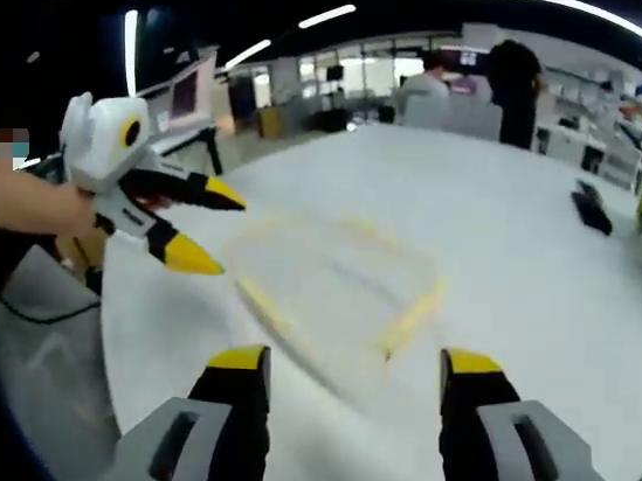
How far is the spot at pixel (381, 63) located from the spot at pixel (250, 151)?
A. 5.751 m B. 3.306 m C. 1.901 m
B
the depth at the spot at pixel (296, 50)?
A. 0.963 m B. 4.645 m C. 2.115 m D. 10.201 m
B
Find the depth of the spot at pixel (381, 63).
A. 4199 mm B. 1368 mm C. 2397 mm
A
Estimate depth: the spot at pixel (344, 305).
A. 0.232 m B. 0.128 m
A
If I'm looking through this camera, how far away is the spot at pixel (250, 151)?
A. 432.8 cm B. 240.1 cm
A
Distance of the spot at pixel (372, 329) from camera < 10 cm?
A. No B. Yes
A
